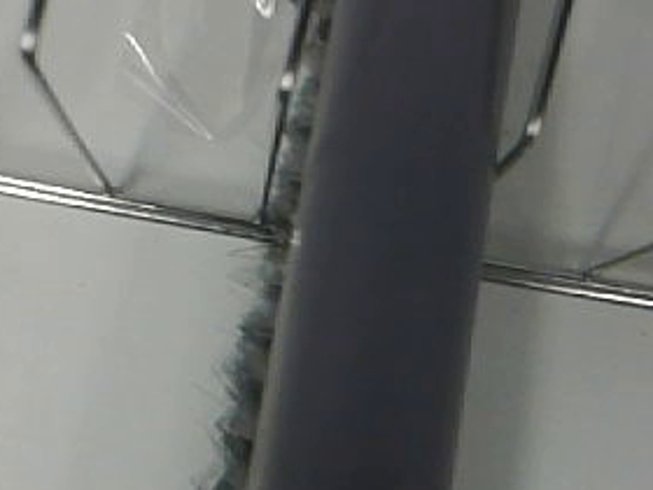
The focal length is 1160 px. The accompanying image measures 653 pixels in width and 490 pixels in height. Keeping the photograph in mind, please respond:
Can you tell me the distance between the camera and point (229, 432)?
26.6 centimetres

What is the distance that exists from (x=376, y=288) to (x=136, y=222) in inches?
4.37

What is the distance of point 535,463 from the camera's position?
0.885 feet

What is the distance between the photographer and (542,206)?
0.275 metres

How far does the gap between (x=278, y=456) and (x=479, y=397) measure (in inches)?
4.03

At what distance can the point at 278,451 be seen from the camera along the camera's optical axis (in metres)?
0.177

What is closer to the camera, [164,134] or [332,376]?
[332,376]

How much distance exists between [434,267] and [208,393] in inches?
4.33

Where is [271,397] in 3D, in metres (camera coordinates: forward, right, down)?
(0.185, -0.009, 0.024)

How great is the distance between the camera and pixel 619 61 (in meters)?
0.280

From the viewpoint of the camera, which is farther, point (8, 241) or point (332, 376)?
point (8, 241)

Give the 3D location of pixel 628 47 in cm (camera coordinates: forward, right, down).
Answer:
(28.0, 7.0, -4.6)

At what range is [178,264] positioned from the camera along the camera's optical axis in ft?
0.887

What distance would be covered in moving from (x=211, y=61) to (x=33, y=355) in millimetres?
80

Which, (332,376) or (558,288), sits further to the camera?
(558,288)

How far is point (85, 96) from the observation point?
0.896 feet

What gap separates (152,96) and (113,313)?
52 mm

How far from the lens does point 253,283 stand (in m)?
0.271

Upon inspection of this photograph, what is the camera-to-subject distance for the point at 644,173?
27.8 cm

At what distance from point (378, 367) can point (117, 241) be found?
11.7cm

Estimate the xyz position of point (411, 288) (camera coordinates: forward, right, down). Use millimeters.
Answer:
(171, 12, 6)
